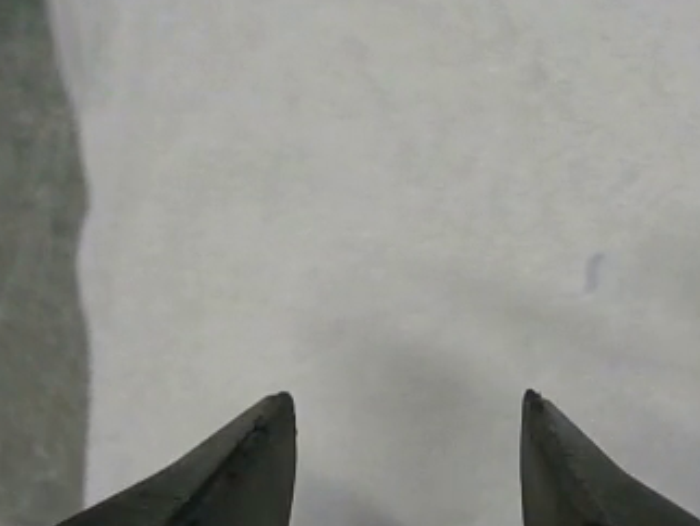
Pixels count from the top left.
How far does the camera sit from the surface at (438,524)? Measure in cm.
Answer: About 24.8 cm.
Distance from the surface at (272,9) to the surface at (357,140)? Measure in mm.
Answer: About 61 mm.
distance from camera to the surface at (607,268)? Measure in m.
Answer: About 0.204 m.
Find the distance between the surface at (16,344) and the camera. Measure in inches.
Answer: About 18.1 in.
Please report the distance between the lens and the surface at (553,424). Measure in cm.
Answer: About 12.3 cm.
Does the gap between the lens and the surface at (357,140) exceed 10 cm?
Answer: Yep.
